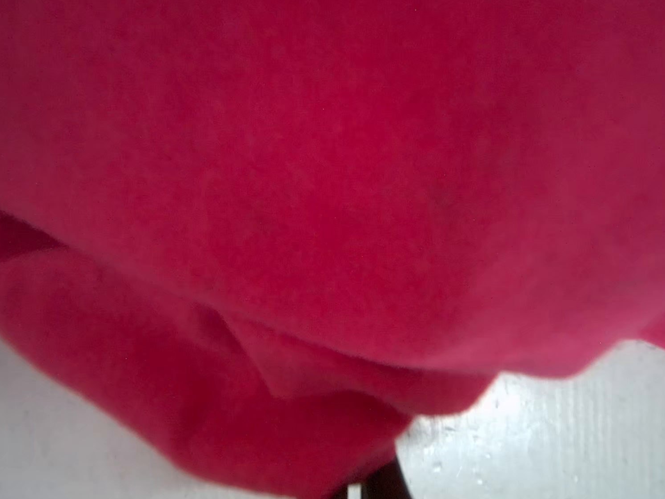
Need depth of the surface at column 474, row 451 from the camera.
10.1 centimeters
Depth to the surface at column 40, row 441, please.
10.1 centimeters
I want to know how far the surface at column 346, row 418 is from the camera.
8.3 centimeters
